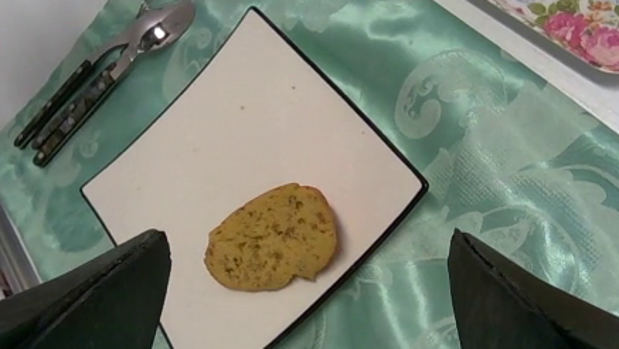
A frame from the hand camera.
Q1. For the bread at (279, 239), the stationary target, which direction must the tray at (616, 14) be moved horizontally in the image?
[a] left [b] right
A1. a

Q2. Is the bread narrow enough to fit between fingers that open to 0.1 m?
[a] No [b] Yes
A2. b

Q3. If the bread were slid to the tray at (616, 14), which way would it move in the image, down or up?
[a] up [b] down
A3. a

